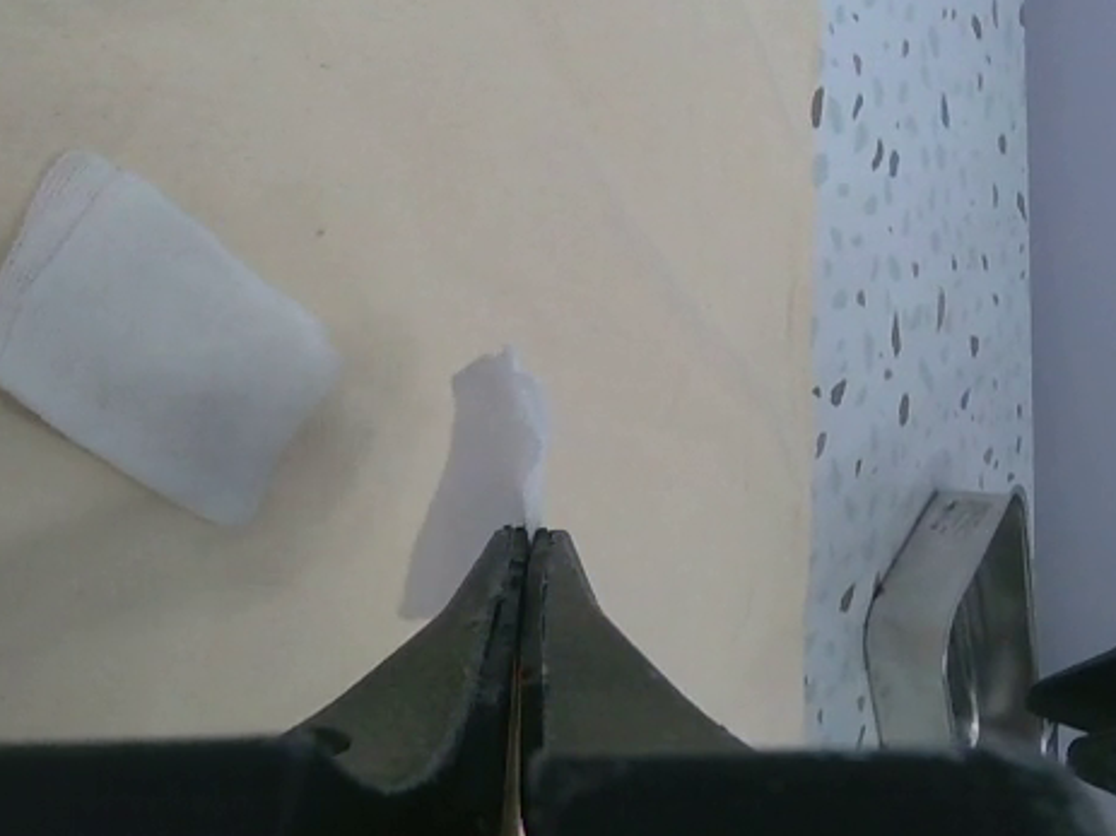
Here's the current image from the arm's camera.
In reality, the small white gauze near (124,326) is 0.07 m wide.
